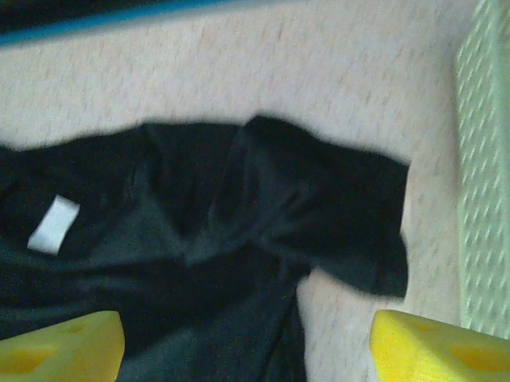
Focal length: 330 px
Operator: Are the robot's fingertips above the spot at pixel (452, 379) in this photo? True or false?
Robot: True.
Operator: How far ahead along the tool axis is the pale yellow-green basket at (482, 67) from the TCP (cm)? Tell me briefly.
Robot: About 16.9cm.
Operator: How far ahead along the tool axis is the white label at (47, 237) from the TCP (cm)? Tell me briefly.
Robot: About 19.8cm.
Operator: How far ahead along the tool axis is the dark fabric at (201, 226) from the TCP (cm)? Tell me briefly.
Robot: About 16.0cm.
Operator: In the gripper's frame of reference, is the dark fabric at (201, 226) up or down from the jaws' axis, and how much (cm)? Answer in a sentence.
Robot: It's 5.9cm down.
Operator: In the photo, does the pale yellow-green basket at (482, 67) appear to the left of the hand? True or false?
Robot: false
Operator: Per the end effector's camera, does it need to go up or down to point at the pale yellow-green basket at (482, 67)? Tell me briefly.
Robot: Up, toward the pale yellow-green basket at (482, 67).
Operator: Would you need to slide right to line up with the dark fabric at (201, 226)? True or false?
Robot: false
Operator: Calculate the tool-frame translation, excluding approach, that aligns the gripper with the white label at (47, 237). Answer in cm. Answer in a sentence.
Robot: You'd move 18.7cm left and 9.4cm down.
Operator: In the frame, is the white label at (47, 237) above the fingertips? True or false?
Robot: True.
